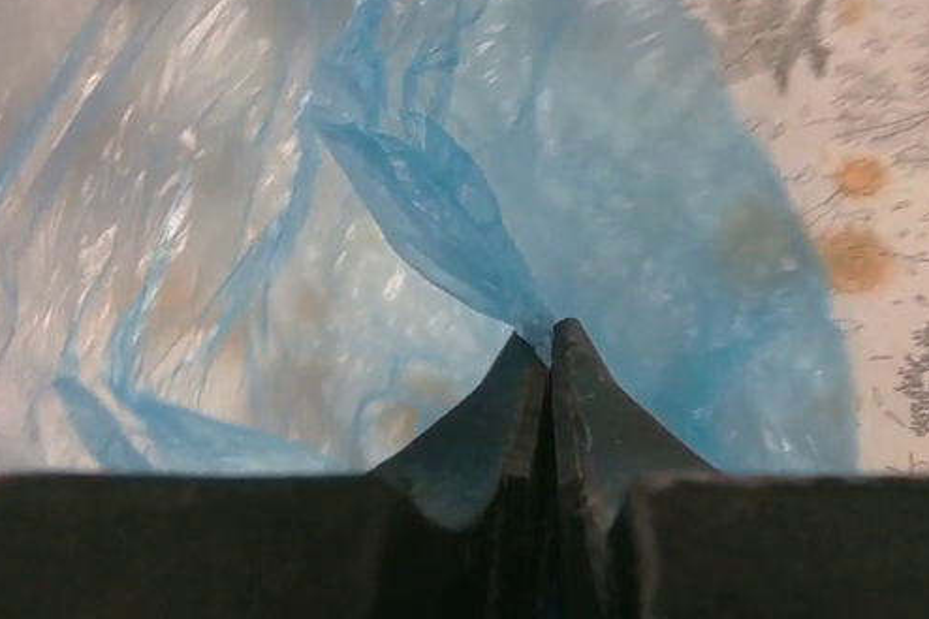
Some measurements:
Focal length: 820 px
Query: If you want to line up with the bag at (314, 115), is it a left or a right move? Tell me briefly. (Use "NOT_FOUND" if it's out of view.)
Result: My answer: left.
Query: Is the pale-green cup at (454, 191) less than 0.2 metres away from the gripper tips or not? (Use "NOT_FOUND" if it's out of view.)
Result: NOT_FOUND
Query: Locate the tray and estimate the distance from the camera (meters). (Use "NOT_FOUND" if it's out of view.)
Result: NOT_FOUND
